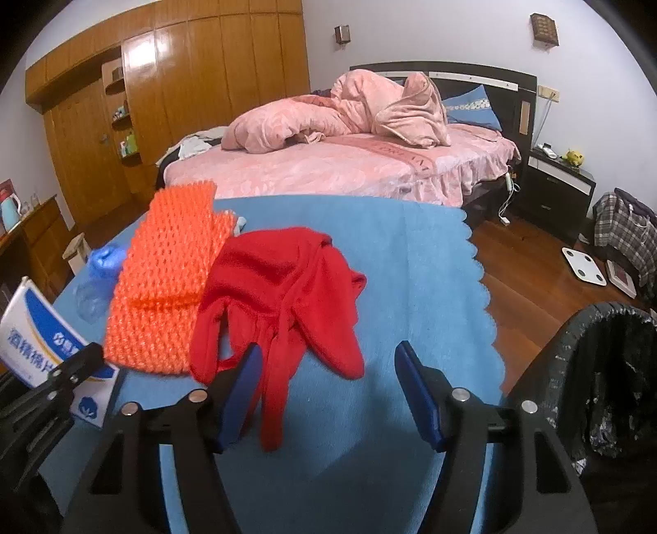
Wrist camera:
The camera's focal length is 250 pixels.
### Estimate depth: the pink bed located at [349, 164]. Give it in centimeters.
65.3

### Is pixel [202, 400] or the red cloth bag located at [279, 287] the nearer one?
pixel [202, 400]

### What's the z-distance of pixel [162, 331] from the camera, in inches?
5.6

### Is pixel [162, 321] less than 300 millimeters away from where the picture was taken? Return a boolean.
true

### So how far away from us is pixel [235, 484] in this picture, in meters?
0.097

